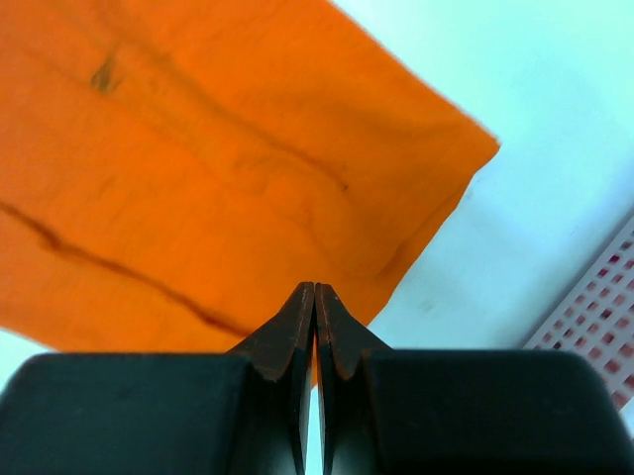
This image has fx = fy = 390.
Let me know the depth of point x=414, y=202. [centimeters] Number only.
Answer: 23.1
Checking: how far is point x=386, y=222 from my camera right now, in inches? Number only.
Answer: 9.2
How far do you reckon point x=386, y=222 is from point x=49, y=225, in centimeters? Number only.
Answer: 18.9
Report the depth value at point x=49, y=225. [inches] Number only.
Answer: 8.2
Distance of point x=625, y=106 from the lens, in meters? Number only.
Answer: 0.230
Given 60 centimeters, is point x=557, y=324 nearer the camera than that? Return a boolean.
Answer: True
